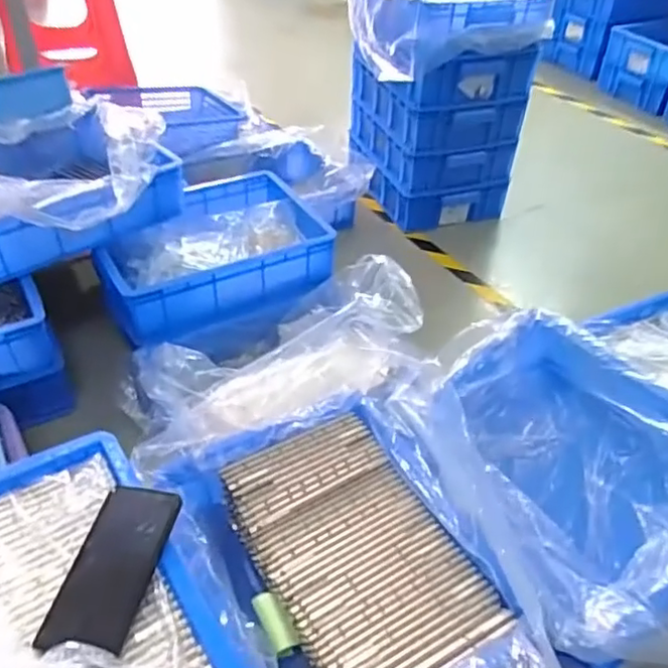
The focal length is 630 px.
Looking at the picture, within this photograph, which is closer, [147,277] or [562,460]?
[562,460]

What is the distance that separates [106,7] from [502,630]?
6.341ft

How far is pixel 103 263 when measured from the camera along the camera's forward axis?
1.160 meters

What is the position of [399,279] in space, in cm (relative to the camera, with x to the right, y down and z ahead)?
(10.6, -8.6, 100.5)

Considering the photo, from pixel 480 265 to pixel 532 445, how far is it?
87.1 cm

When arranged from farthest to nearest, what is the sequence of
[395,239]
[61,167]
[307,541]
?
[395,239] → [61,167] → [307,541]

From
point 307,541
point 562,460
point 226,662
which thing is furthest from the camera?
point 562,460

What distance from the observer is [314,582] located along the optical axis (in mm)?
714

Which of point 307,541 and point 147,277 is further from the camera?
point 147,277

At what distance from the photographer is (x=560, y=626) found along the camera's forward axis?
2.024 feet

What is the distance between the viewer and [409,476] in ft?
2.532

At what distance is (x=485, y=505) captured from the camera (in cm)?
73.5

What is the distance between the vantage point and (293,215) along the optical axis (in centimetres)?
130.8

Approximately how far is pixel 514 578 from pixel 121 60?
1.892 meters

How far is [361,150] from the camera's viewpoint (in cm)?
177.0

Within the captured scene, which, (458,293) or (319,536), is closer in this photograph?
(319,536)

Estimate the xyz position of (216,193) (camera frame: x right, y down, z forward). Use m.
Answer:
(-0.245, -0.291, 1.355)

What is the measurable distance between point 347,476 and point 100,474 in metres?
0.306

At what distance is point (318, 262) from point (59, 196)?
44.9 cm

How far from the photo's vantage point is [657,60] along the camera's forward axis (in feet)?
7.409

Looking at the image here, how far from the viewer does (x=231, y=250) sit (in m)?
1.254

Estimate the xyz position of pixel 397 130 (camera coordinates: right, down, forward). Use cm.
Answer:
(15.6, -48.8, 154.7)

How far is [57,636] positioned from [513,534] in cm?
48.3
